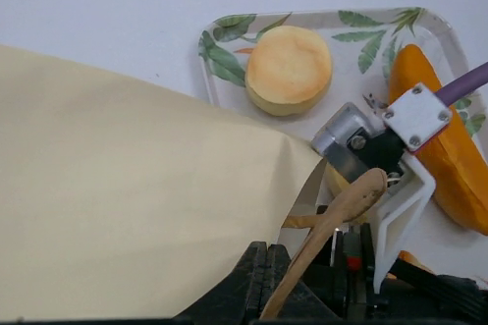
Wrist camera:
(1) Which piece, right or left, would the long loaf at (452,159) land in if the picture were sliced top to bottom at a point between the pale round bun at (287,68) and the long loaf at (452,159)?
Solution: Right.
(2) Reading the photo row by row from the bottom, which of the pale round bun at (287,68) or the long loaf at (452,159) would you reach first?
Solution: The long loaf.
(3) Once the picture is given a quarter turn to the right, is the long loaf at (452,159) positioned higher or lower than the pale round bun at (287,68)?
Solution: Lower.
